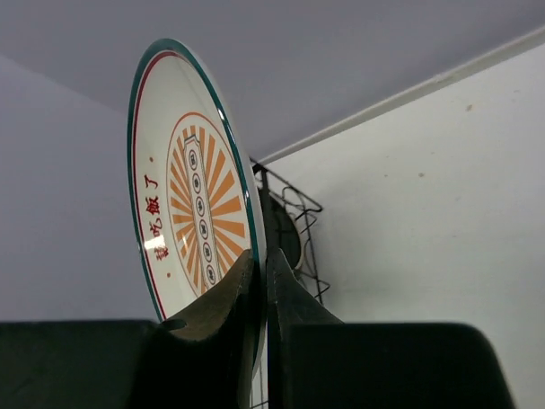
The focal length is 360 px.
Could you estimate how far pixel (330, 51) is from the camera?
0.571 m
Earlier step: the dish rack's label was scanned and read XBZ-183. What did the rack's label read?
XBZ-183
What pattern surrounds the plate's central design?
Orange sunburst rays
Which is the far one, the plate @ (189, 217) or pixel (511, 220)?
pixel (511, 220)
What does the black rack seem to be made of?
Metal wire
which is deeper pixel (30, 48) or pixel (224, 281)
pixel (30, 48)
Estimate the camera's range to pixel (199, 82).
0.164 m
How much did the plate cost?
The photo can't show what the plate cost.
